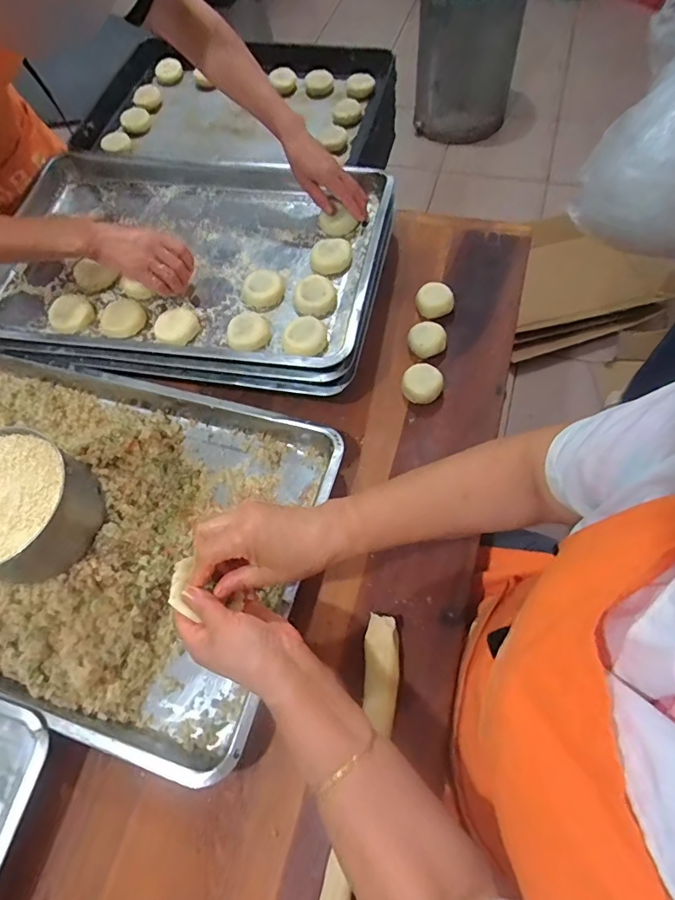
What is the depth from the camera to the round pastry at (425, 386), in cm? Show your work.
Edges: (401, 385), (444, 385)
Real span parallel to the image plane ≈ 5.8 cm
Span in the image = 444 − 401 = 43 px
Focal length ≈ 480 px
Depth = focal length × real span ÷ span in the image = 480 × 5.8 ÷ 43 = 64.7 cm
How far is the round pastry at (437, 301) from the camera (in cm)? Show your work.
Edges: (414, 300), (454, 300)
Real span parallel to the image plane ≈ 6.0 cm
Span in the image = 454 − 414 = 40 px
Depth = focal length × real span ÷ span in the image = 480 × 6.0 ÷ 40 = 72.0 cm
